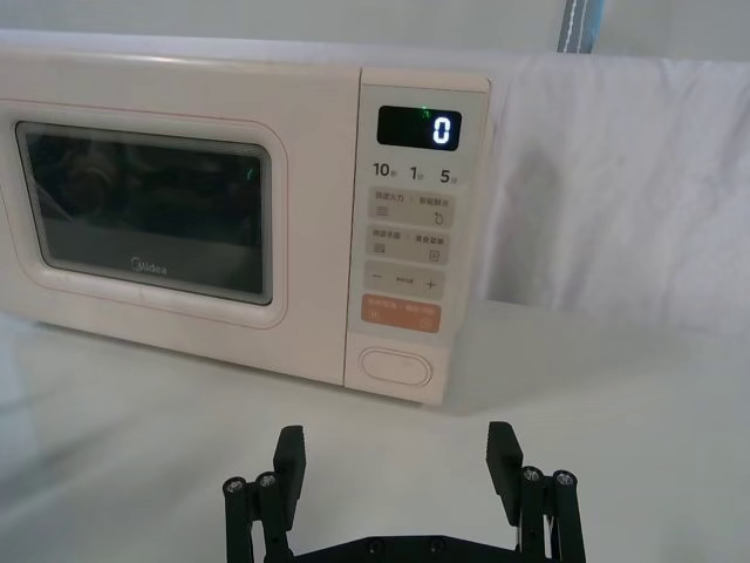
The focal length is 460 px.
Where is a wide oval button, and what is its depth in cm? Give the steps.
Location: (396, 365)
Endpoints: (358, 359), (431, 375)
Size in the image = √((431 − 358)² + (375 − 359)²) = 75 px
True size ≈ 5.8 cm
Distance from the camera = focal length × true size ÷ size in the image = 460 × 5.8 ÷ 75 = 35.6 cm
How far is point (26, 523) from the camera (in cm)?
26.0
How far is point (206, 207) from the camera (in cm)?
35.6
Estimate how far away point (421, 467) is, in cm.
32.3
